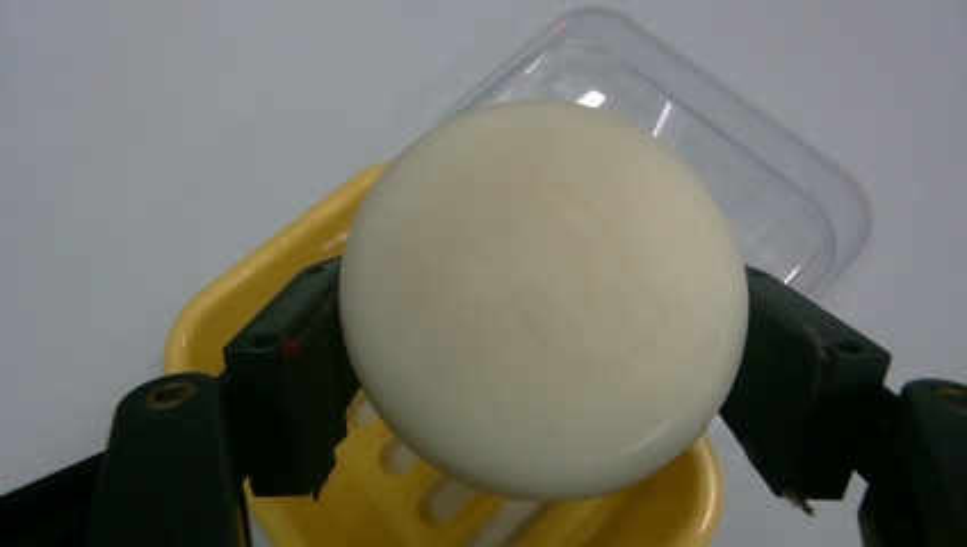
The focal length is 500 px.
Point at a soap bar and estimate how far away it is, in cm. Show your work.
Location: (546, 295)
Edge pixels: (372, 187), (712, 413)
Size in pixels = √((712 − 372)² + (413 − 187)²) = 408 px
Physical size ≈ 5.9 cm
Distance = focal length × physical size / size in pixels = 500 × 5.9 / 408 = 7.2 cm
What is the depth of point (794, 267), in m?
0.17
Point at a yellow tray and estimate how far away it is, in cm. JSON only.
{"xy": [375, 507], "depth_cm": 14.0}
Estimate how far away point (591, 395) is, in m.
0.07
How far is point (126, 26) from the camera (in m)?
0.21
